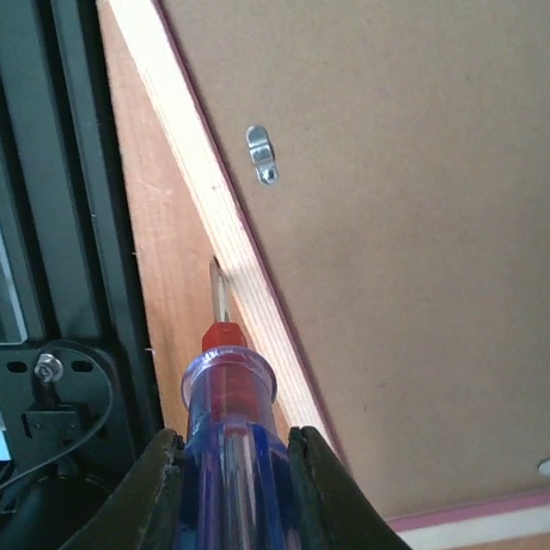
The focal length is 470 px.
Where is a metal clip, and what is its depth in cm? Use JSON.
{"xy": [262, 154], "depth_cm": 19.1}
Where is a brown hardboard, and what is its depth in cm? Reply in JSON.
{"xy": [433, 230], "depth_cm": 19.1}
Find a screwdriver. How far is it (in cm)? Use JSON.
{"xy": [238, 519], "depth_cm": 7.7}
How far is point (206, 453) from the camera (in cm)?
9.0
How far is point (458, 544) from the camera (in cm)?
24.2
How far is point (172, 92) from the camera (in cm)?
18.6
